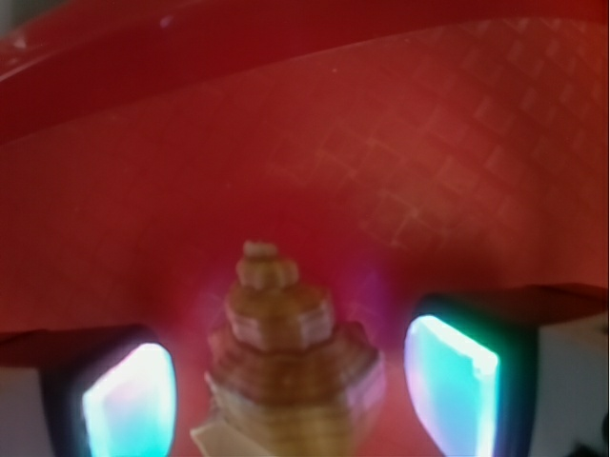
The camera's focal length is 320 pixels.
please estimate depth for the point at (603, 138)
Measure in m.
Maybe 0.069 meters.
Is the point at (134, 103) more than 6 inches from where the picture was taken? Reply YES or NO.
NO
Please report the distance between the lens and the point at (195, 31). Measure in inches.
Estimated at 2.6 inches.
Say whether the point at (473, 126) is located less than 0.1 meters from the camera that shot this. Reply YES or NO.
YES
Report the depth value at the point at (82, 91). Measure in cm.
It's 6.9 centimeters away.
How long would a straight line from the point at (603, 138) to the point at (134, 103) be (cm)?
Around 11.6 centimeters.
